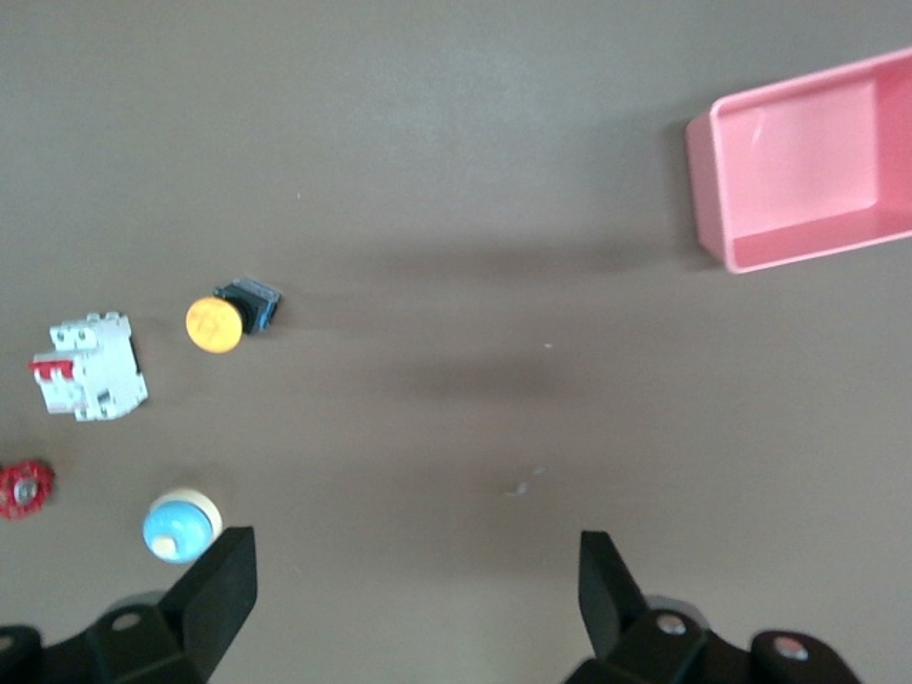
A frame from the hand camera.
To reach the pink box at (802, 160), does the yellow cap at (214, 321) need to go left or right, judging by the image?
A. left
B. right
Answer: B
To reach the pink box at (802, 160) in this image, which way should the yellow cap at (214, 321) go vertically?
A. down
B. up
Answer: B
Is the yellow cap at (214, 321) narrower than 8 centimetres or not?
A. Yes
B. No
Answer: A
